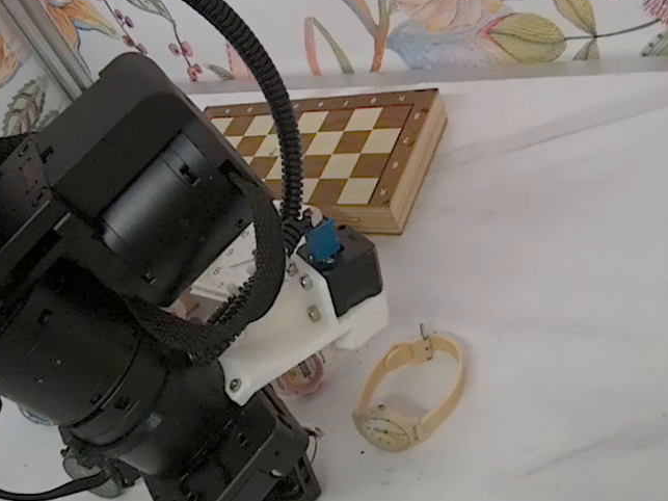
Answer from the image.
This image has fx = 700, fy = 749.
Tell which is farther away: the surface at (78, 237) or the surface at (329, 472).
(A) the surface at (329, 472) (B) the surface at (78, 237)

A

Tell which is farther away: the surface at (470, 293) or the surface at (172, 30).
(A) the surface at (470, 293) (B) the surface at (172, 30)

B

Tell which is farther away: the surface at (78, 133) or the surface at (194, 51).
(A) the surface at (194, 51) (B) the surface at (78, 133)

A

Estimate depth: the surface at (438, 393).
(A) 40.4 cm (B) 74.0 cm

A

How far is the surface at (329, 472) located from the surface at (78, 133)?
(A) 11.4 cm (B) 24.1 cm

B

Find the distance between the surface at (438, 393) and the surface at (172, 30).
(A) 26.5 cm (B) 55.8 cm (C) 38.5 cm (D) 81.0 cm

B

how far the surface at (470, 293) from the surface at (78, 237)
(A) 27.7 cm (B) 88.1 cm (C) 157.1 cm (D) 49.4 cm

A

